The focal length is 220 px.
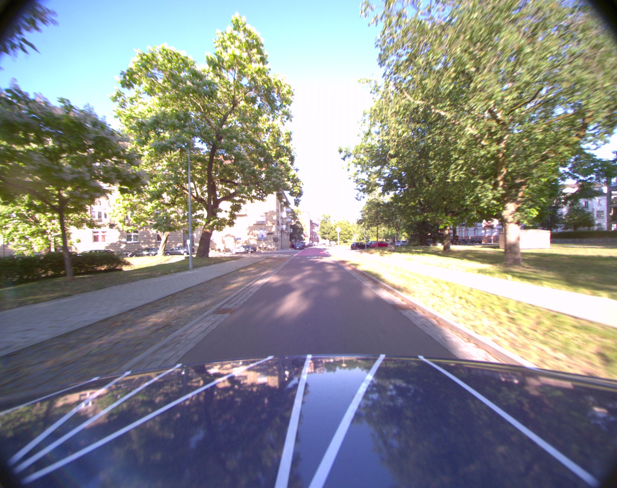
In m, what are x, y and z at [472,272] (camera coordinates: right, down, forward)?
(6.55, 1.07, 8.73)

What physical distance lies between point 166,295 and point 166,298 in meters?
0.54

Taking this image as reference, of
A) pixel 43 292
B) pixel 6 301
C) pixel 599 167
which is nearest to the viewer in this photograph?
pixel 6 301

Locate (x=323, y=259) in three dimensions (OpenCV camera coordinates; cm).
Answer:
(129, 118, 1994)

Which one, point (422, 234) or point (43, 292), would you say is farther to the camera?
point (422, 234)

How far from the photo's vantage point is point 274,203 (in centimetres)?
4371

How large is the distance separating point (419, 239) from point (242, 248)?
29.9 m

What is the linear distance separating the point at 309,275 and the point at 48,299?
345 inches

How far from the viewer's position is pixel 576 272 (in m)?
7.61

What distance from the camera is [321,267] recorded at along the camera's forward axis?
1366 cm

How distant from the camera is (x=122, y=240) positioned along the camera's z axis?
38.5 metres

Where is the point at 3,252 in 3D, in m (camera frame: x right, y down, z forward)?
(-45.66, 0.97, 32.32)

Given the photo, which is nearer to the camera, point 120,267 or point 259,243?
point 120,267

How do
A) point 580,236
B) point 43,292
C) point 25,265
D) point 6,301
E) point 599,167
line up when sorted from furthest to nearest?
1. point 580,236
2. point 599,167
3. point 25,265
4. point 43,292
5. point 6,301

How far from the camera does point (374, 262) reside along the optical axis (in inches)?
569

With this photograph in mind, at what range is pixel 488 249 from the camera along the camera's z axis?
1988cm

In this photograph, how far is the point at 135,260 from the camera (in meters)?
24.2

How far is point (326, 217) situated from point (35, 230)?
50397 millimetres

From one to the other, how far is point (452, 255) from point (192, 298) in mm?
17196

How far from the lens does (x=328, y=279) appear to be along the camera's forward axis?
31.2 ft

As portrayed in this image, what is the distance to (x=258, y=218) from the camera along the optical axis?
4369 centimetres

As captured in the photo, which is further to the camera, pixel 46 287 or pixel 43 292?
pixel 46 287

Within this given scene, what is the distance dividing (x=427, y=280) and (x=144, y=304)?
9.13 meters
